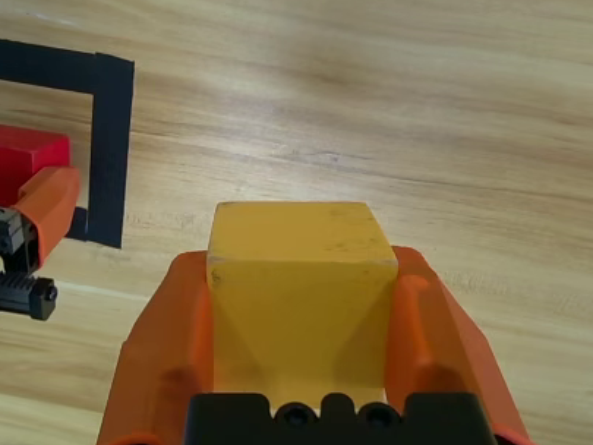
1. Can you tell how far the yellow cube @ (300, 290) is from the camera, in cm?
12.6
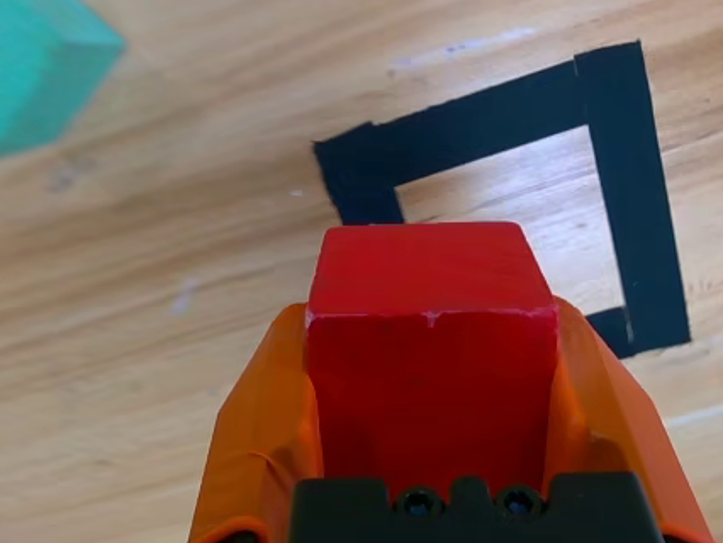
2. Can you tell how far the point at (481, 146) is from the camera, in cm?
20.7
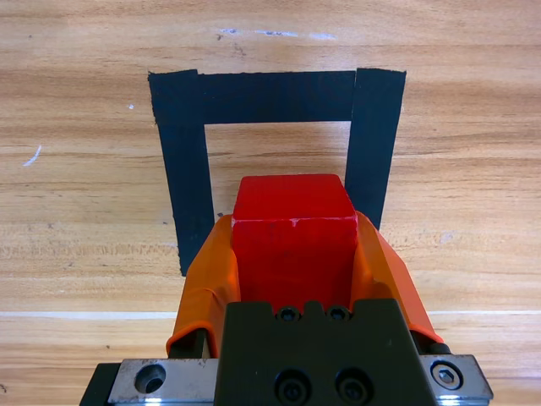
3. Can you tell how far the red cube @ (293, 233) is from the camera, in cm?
10.8
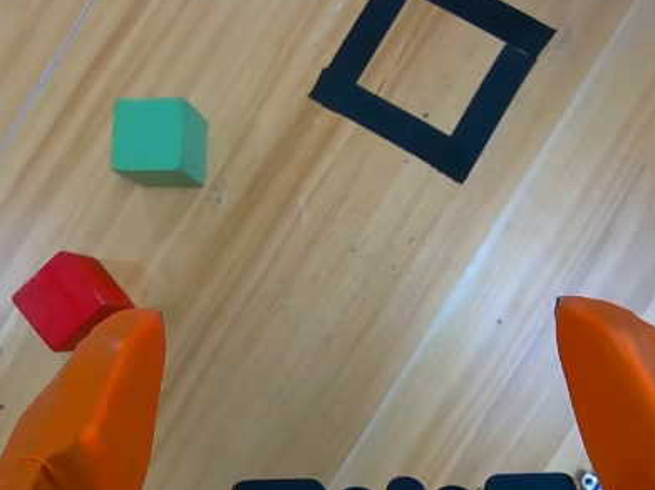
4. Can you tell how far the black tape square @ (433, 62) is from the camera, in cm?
38.4
